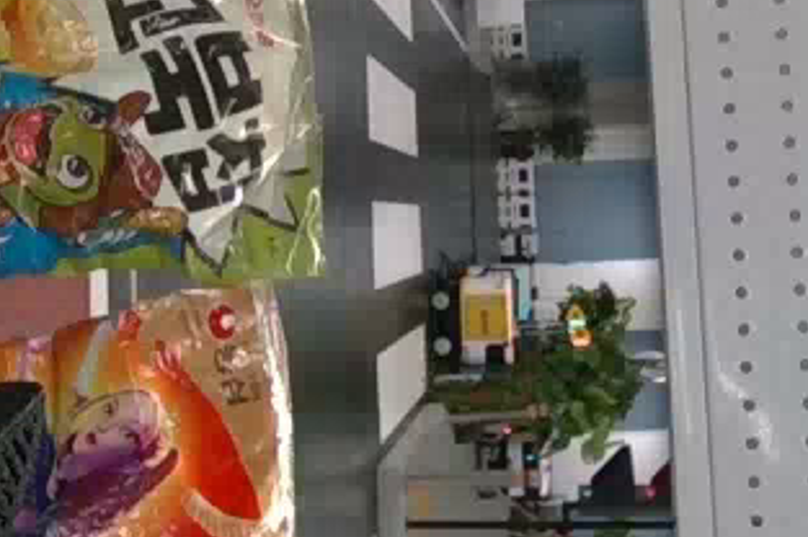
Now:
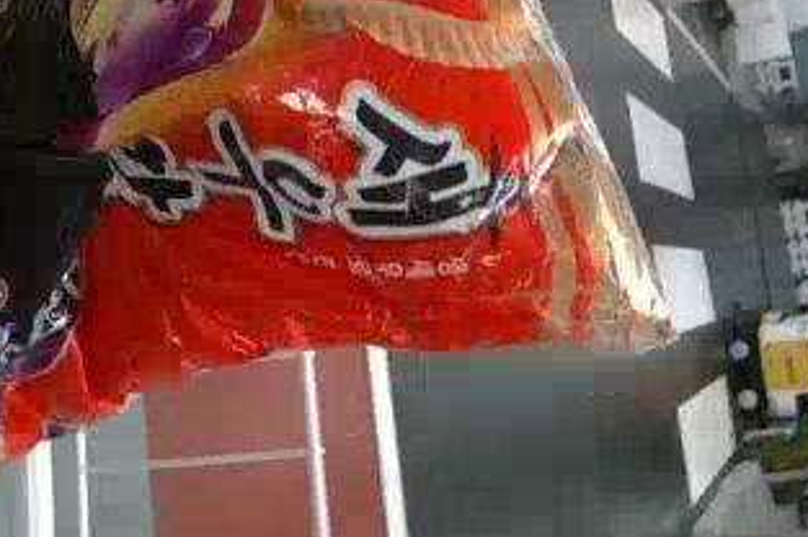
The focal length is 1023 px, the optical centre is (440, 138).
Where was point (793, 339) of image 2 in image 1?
[490, 293]
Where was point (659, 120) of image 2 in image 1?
[395, 81]
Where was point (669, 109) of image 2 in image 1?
[406, 70]
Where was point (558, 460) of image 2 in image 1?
hidden
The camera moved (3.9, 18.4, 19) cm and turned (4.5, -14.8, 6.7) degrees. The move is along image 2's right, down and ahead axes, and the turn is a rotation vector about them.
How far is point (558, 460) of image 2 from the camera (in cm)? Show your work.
Match in image 1: hidden, so can't triangulate
Depth by eye ≈ 392.2 cm
